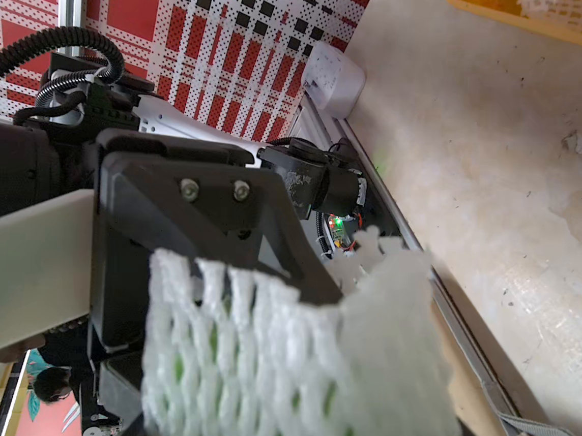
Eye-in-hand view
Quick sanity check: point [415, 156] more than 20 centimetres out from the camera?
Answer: Yes
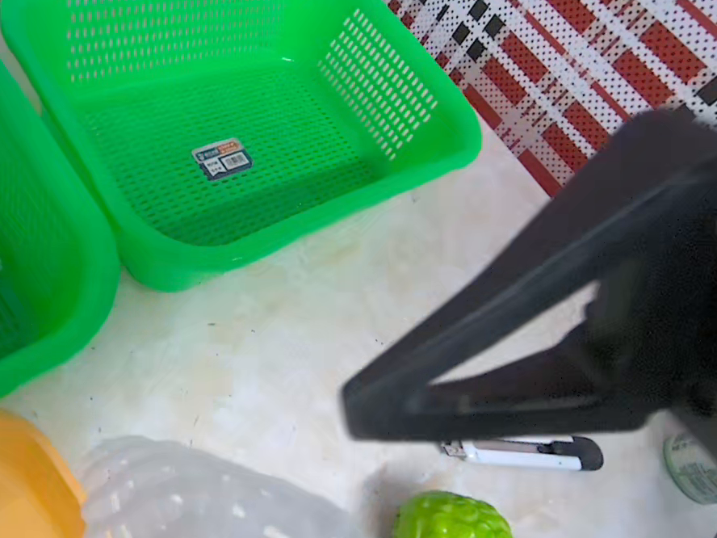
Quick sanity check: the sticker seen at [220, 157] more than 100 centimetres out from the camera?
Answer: No
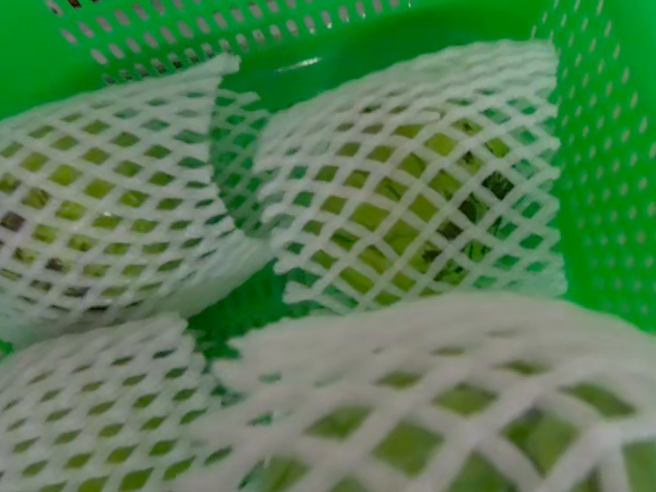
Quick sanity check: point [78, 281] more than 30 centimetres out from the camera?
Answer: No
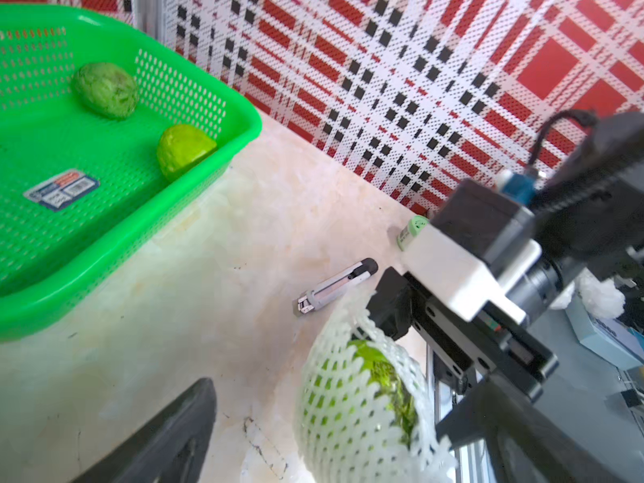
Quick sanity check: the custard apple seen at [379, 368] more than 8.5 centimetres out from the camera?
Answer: Yes
